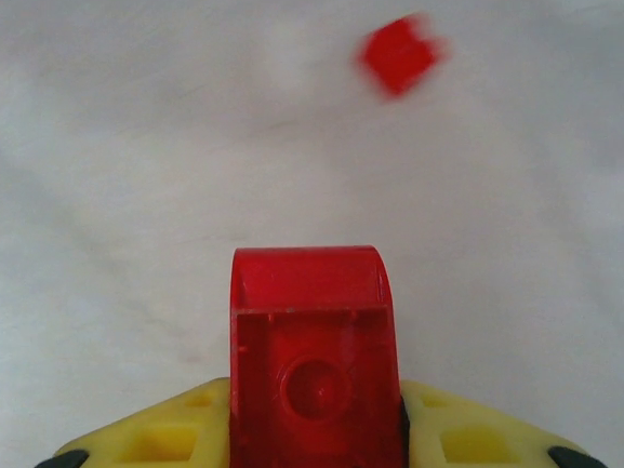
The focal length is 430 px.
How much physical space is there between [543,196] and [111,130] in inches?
8.83

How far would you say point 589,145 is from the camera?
0.860ft

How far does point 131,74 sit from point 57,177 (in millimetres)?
59

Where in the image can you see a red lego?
[312, 378]

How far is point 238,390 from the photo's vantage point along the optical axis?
0.233ft

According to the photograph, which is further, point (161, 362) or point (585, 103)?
point (585, 103)

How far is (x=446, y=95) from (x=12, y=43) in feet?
0.700

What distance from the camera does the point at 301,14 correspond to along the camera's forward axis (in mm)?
232

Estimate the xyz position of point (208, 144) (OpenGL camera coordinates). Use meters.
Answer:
(-0.047, 0.040, -0.192)

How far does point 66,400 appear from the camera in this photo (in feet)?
0.480

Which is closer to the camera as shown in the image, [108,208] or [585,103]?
[108,208]

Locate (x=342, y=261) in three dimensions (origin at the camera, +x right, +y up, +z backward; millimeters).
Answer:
(6, -5, -81)

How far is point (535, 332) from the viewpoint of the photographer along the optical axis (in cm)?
20.8

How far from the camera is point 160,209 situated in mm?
177

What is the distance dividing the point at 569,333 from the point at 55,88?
10.54 inches

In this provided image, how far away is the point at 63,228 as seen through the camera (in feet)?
0.538

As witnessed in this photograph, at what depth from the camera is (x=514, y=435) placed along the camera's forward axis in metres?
0.065

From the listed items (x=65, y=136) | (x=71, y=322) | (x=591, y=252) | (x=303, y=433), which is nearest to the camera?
(x=303, y=433)
